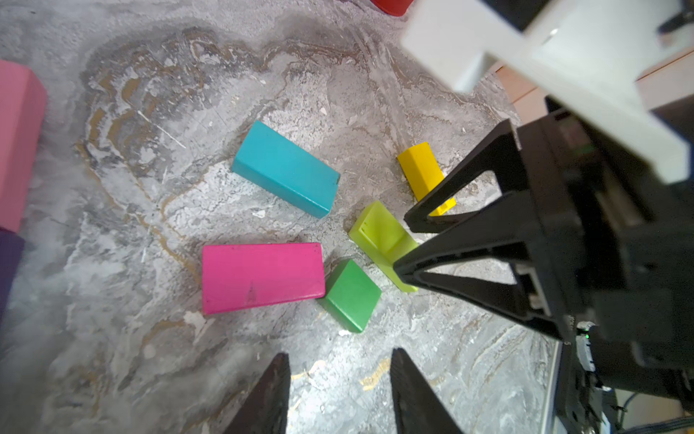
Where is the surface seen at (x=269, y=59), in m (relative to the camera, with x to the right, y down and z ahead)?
(-0.050, -0.107, 0.171)

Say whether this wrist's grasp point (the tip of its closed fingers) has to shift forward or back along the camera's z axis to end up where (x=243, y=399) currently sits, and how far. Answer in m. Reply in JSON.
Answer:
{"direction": "forward", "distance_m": 0.019}

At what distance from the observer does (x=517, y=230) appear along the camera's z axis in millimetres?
82

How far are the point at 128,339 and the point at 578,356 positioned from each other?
0.407 metres

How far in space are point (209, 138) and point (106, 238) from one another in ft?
0.215

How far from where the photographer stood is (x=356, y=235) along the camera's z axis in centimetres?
15.9

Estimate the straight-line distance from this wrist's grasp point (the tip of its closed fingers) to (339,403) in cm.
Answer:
6.1

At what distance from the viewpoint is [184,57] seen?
14.1 centimetres

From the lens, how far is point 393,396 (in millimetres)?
92

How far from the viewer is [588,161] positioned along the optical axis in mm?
83

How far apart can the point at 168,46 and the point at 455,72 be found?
0.156 m

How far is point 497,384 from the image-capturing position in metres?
0.208

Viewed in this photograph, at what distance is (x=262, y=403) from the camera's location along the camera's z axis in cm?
6.8

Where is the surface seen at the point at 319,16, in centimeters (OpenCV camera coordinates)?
(-1.8, -16.6, 21.0)

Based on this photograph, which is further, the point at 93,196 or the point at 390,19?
the point at 390,19

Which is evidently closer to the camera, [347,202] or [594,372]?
[347,202]

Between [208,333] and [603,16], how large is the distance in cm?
16.4

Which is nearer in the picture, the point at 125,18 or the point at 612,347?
the point at 125,18

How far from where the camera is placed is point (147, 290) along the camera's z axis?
107mm

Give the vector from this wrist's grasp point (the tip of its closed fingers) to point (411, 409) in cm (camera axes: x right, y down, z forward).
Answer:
(2.0, -0.1, -2.7)

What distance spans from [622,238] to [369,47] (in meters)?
0.242

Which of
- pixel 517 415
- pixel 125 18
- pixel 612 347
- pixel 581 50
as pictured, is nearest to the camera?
pixel 581 50

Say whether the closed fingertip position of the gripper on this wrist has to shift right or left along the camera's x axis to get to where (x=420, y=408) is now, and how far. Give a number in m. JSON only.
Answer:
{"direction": "right", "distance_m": 0.022}

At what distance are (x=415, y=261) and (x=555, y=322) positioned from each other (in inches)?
2.33

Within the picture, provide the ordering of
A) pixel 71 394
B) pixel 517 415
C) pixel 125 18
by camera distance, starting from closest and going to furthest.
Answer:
1. pixel 71 394
2. pixel 125 18
3. pixel 517 415

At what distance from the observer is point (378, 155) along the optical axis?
8.01 inches

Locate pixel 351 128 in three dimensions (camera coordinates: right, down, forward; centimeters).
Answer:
(0.9, -7.0, 19.5)
